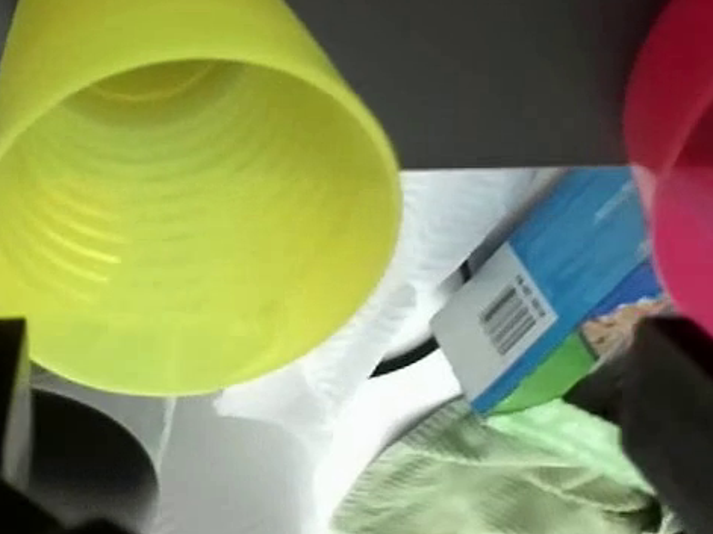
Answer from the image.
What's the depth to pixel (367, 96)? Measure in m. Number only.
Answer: 0.283
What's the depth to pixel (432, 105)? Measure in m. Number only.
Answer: 0.290
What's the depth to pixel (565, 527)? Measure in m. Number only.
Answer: 0.719
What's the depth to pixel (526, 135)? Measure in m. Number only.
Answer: 0.304
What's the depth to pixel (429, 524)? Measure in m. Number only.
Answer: 0.744
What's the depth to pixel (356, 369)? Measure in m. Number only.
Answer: 0.561
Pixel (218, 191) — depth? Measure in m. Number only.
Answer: 0.243
